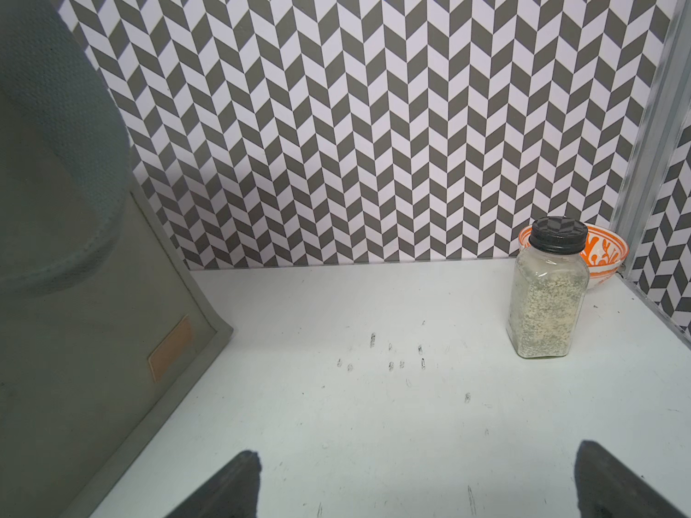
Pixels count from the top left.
Does the extended centerline of the gripper come within 2 inches of the spice jar?
Answer: no
Teleop check — nudging the hand 9 inches forward, would it still be short of the spice jar?
Answer: no
